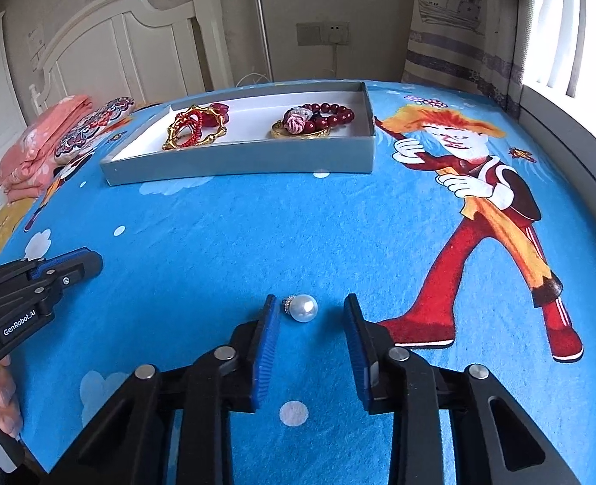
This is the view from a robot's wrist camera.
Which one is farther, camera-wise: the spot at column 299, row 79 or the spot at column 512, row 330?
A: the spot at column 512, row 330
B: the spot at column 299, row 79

B: the spot at column 299, row 79

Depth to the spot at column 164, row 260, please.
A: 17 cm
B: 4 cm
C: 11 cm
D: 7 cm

A: 17 cm

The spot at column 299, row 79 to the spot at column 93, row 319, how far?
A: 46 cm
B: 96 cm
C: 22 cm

B: 96 cm

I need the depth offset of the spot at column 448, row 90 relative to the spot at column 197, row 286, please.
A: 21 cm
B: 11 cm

A: 21 cm

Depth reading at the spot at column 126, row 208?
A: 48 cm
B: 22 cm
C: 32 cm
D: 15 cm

B: 22 cm

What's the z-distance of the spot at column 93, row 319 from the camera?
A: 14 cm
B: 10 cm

A: 14 cm

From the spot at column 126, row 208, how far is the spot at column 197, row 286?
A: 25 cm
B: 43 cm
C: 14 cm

C: 14 cm

